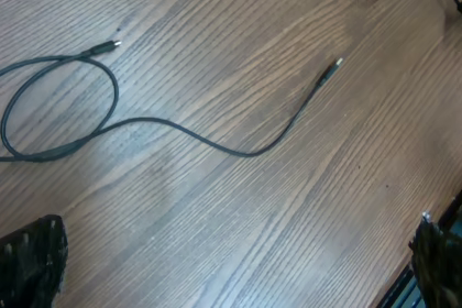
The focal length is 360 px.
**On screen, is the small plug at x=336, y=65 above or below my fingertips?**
In the camera image, the small plug at x=336, y=65 is above the fingertips.

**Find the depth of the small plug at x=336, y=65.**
482 mm or so.

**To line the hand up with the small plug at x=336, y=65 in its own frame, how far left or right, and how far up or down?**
To center the small plug at x=336, y=65 on the tool axis, the gripper moves 122 mm to the right and 85 mm down.

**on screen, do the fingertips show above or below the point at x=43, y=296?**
The fingertips appear above the point at x=43, y=296 in the camera image.

